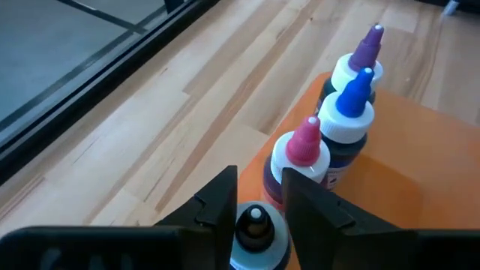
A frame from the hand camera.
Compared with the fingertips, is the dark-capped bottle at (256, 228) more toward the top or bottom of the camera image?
bottom
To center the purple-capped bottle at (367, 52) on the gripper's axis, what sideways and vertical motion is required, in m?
0.060 m to the right, 0.054 m up
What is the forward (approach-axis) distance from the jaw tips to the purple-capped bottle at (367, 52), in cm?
4.8 cm
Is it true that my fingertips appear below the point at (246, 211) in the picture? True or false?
false
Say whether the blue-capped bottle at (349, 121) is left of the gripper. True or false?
false
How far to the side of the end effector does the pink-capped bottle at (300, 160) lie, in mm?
15 mm to the right
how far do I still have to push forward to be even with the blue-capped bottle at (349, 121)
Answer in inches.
0.9 in
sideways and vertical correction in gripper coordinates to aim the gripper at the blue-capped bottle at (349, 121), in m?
0.044 m to the right, 0.021 m up
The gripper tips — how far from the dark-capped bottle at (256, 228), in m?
0.027 m
